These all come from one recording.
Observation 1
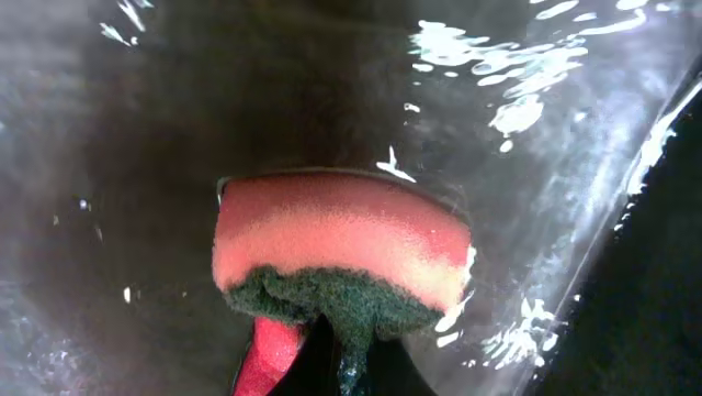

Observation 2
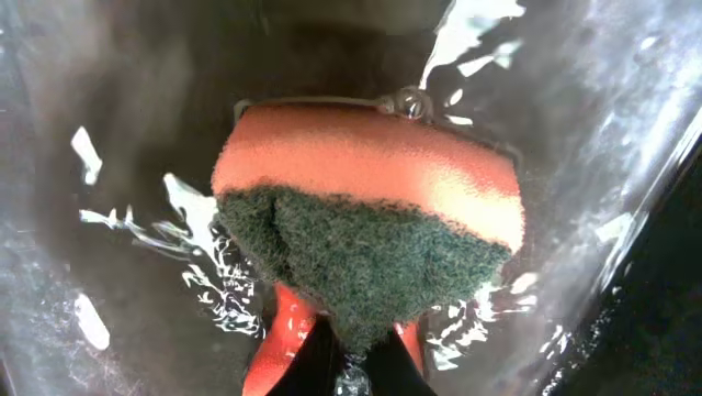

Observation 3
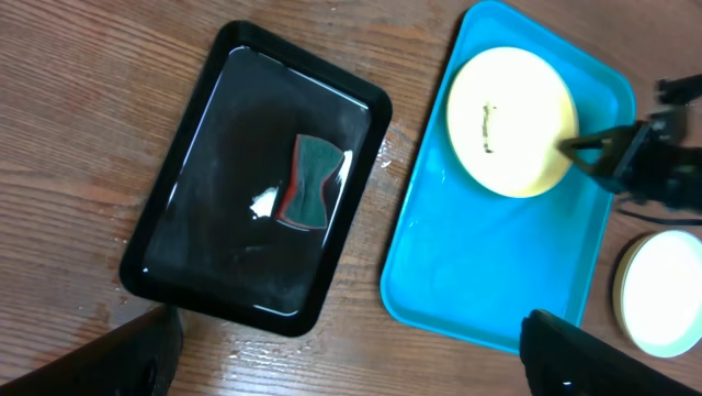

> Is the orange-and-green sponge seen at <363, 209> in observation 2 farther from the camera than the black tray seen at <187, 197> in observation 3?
No.
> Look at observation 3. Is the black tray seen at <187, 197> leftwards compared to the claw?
Yes.
